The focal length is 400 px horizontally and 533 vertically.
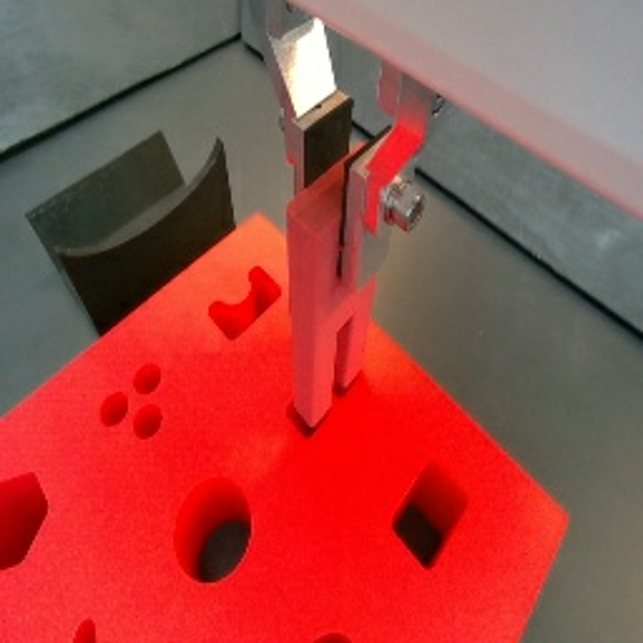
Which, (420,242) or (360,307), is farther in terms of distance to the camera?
(420,242)

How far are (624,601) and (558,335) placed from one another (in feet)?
0.442

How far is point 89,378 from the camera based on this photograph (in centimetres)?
21.3

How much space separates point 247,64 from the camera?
0.473 m

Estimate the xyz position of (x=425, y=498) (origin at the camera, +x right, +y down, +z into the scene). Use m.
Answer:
(0.062, 0.072, 0.216)

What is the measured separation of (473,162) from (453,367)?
0.511 ft

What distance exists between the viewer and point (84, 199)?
31.7 cm

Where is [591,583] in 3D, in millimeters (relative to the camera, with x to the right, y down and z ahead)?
(153, 108, 215)

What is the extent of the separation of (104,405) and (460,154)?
0.322 metres

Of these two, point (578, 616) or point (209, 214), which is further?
point (209, 214)

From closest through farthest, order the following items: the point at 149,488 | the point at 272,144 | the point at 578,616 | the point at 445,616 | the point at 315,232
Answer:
the point at 315,232 < the point at 445,616 < the point at 149,488 < the point at 578,616 < the point at 272,144

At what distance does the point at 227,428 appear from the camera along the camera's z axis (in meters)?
0.201

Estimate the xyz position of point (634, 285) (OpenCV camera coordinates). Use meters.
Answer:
(0.238, -0.022, 0.289)

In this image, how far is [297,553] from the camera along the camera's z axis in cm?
17.3

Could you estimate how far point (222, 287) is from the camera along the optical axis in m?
0.245

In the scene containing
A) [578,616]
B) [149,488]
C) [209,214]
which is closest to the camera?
[149,488]

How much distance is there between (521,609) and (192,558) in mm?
152

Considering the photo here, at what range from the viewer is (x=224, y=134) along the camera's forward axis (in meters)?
0.405

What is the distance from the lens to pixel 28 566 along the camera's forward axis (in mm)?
169

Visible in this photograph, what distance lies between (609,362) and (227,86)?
1.379 ft

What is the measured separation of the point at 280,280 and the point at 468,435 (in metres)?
0.128

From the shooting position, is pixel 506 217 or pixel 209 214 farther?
pixel 506 217

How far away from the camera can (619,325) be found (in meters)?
0.298
